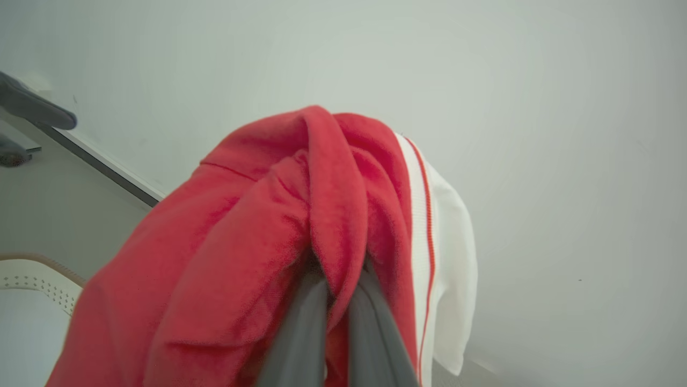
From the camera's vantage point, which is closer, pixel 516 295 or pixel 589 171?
pixel 589 171

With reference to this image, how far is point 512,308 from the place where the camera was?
631 mm

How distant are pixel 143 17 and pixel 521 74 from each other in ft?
3.08

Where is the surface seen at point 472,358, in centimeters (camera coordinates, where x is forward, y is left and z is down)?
(70.3, -35.9, 39.5)

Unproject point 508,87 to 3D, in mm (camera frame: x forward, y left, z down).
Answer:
(497, -324, -246)

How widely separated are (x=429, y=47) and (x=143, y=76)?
30.58 inches

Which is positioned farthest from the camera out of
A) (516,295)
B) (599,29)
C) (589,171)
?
(516,295)

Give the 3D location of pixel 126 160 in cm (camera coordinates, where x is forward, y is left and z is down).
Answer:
(85.1, 71.7, -17.9)

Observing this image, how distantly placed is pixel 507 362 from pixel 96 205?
128.0cm

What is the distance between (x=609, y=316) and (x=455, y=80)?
25.18 inches

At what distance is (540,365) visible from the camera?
65.7 cm

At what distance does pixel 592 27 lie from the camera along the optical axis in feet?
1.40

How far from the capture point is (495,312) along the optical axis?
64.8cm

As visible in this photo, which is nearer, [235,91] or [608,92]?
[608,92]

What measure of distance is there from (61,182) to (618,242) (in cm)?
149.2

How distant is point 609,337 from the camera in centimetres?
58.0

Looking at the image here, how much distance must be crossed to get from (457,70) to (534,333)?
2.130 feet

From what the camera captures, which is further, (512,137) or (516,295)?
(516,295)

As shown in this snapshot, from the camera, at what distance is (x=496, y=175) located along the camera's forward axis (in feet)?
1.81

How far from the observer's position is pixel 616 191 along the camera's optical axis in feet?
1.61

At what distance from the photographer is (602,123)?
466 millimetres

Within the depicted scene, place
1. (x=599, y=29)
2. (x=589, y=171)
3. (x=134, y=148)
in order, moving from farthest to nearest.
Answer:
(x=134, y=148), (x=589, y=171), (x=599, y=29)

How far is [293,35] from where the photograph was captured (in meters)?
0.58
